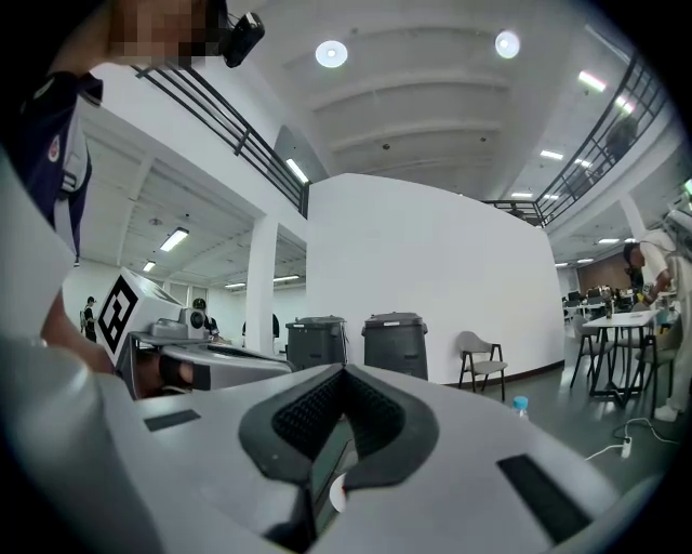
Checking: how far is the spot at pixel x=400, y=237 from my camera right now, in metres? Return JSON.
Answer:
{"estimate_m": 2.140}
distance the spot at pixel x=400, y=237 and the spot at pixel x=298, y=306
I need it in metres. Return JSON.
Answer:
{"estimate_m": 3.353}
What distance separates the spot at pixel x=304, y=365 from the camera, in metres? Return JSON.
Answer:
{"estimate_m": 1.450}
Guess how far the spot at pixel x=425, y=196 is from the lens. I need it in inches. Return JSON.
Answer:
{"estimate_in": 84.3}
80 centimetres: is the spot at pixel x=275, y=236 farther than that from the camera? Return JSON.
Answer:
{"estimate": true}
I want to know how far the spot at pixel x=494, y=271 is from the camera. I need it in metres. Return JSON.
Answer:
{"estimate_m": 1.699}
